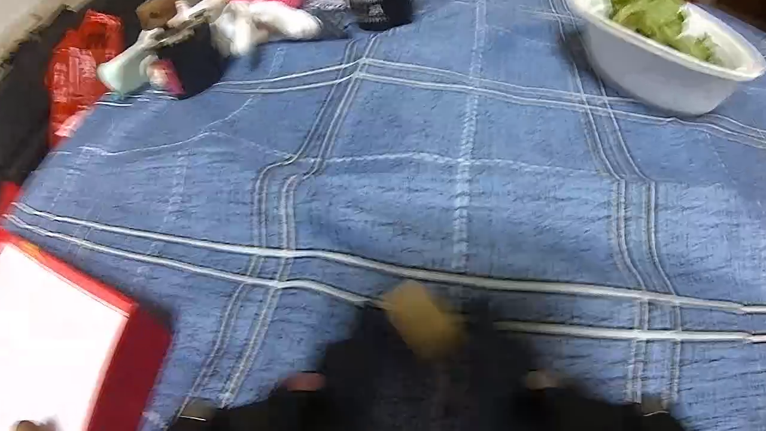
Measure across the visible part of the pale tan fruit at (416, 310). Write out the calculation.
True size ≈ 2.7 cm
Opposite edges: (394, 287), (452, 349)
Size in the image = sqrt((452 - 394)^2 + (349 - 287)^2) = 85 px
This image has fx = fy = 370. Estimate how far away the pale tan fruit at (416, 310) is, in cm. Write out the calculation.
Depth = focal length * true size / size in the image = 370 * 2.7 / 85 = 11.8 cm
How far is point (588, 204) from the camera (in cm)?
14.9
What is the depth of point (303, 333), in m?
0.123
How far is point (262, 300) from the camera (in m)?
0.132
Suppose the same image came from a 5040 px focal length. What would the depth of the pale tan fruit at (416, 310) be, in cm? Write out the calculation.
Depth = focal length * true size / size in the image = 5040 * 2.7 / 85 = 160.1 cm
